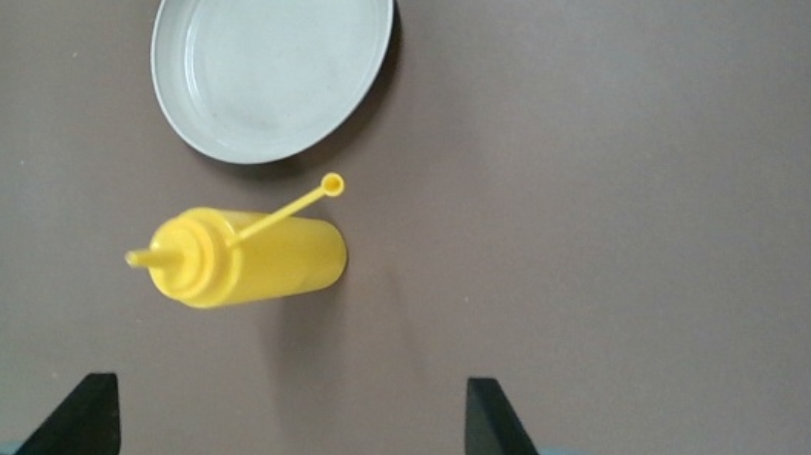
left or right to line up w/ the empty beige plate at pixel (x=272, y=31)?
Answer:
Left.
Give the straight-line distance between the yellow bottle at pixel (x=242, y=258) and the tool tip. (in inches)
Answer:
5.2 inches.
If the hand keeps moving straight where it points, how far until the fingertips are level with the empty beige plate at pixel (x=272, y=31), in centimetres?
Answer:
30.1 centimetres.
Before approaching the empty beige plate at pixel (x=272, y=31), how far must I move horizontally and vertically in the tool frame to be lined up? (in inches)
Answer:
1.4 inches left; 5.3 inches up.
